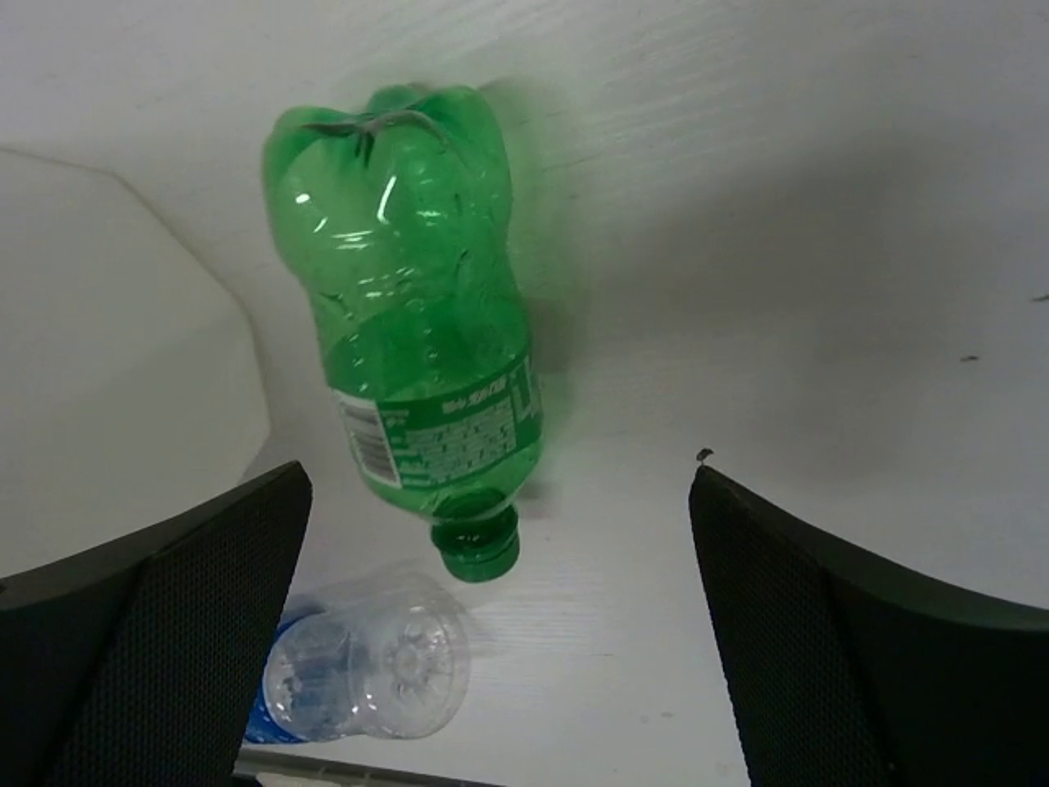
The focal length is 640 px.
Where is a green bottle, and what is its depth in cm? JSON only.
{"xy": [387, 197], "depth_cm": 14.5}
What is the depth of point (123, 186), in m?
0.228
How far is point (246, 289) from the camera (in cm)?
23.9
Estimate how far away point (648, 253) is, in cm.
18.5
